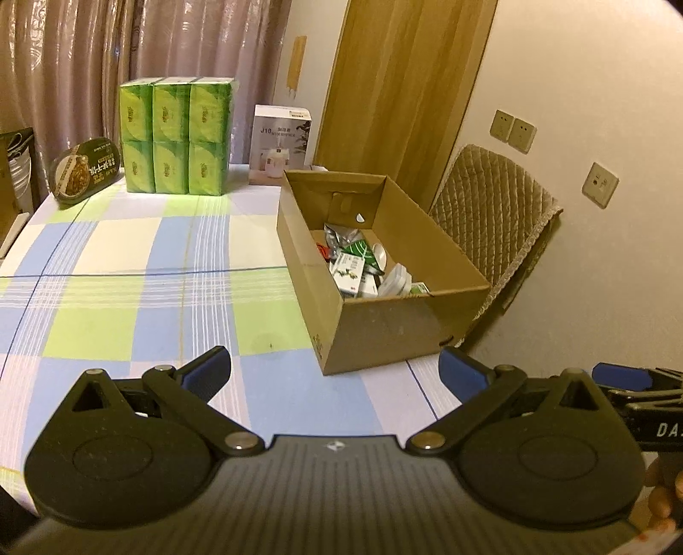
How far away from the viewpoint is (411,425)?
34.3cm

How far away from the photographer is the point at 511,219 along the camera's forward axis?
30.17 inches

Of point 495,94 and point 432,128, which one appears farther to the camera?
point 432,128

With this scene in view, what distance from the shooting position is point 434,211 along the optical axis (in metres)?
1.050

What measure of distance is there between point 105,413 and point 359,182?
57.9 centimetres

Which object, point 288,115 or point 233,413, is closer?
point 233,413

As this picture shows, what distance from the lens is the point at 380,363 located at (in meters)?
0.403

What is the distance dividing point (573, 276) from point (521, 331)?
24.8 cm

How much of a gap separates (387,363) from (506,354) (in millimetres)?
680

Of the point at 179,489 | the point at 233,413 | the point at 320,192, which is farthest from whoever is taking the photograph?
the point at 320,192

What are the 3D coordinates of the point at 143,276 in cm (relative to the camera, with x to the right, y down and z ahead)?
(-30.7, 0.8, 44.3)

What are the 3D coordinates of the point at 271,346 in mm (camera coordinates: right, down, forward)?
(-83, 98, 400)

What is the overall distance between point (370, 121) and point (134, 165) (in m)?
0.657

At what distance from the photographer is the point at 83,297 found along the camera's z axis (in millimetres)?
374

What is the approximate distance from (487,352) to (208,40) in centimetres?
177.9

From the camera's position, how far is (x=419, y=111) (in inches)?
35.33

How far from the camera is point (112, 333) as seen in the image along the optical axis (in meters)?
0.348

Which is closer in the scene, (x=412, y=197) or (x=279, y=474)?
(x=279, y=474)

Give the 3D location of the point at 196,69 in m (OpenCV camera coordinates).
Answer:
(-0.674, -0.975, 1.208)

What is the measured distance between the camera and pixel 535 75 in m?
0.654

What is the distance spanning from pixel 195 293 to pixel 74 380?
0.738 feet

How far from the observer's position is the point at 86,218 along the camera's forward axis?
514mm

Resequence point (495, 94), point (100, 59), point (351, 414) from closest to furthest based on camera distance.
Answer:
point (351, 414)
point (495, 94)
point (100, 59)
